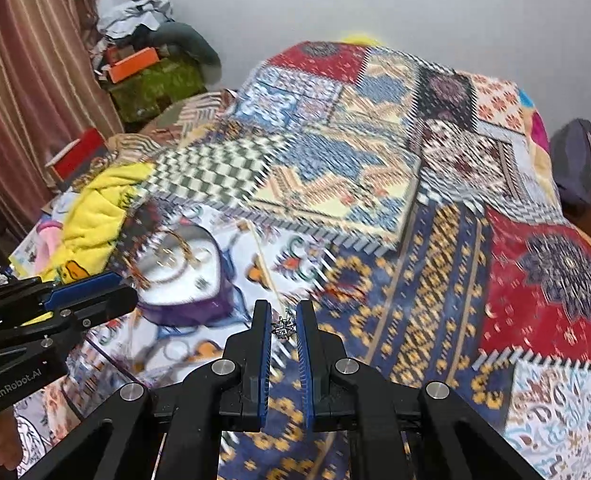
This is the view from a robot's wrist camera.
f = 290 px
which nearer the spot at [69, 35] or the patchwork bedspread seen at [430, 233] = The patchwork bedspread seen at [430, 233]
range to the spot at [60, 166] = 0.891 m
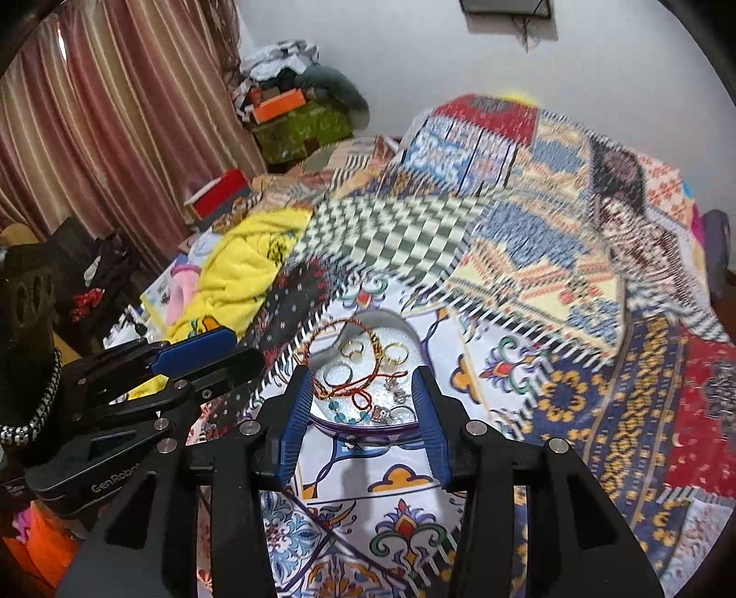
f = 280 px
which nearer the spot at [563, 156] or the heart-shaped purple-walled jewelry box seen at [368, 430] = The heart-shaped purple-walled jewelry box seen at [368, 430]
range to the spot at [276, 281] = 0.372 m
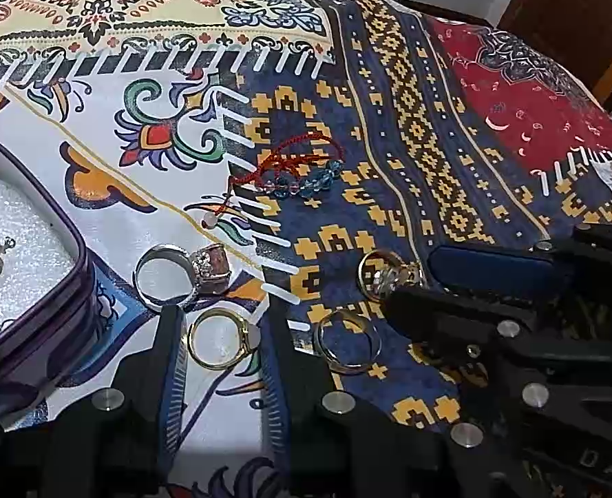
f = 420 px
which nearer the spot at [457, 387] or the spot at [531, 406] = The spot at [531, 406]
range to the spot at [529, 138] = 0.208 m
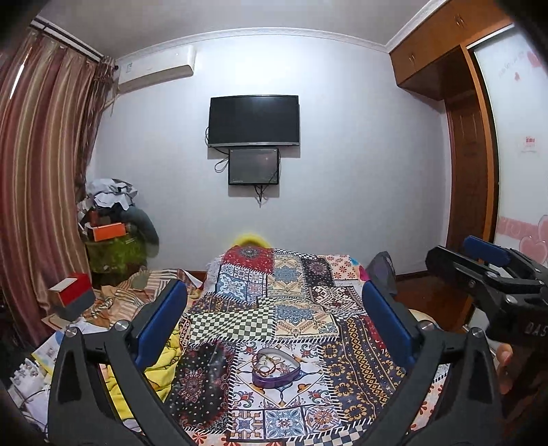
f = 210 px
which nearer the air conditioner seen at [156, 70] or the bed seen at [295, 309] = The bed
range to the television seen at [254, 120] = 1.504 m
